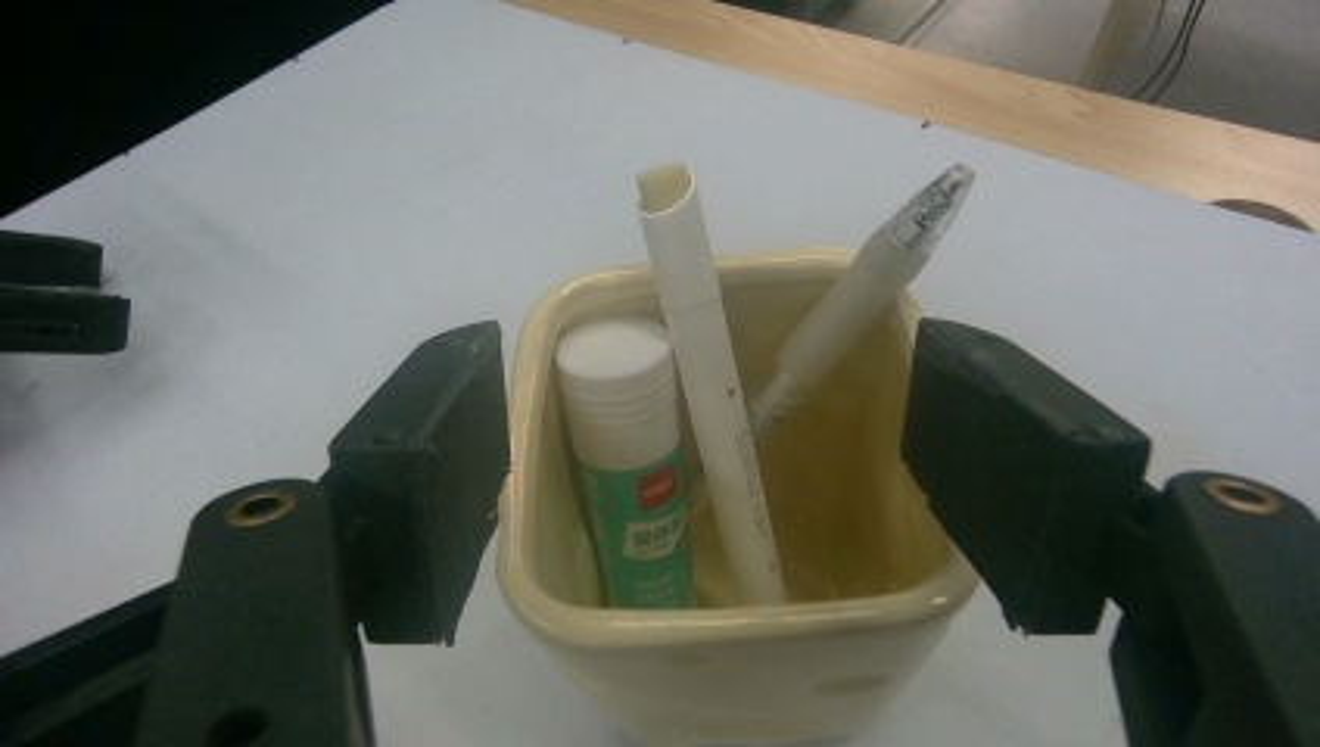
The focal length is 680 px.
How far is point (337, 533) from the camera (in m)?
0.07
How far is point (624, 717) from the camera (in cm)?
14.5
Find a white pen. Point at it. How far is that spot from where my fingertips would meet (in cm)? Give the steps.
Where the fingertips would meet: pixel (712, 412), depth ≈ 11.2 cm
White pen: pixel (891, 256), depth ≈ 12.7 cm
Ahead = object depth - fingertip depth = 12.7 - 11.2 = 1.5 cm
Right of the fingertips ≈ 3.5 cm
Down from the fingertips ≈ -2.8 cm
Distance = √(ahead² + right² + down²) = √(1.5² + 3.5² + (-2.8)²) = 4.7 cm
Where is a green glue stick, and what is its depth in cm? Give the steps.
Position in the image: (611, 356)
Opposite edges: (579, 470), (681, 458)
Size in pixels = √((681 - 579)² + (470 - 458)²) = 103 px
Actual size ≈ 2.3 cm
Depth = focal length · actual size / size in pixels = 680 · 2.3 / 103 = 15.2 cm
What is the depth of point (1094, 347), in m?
0.26
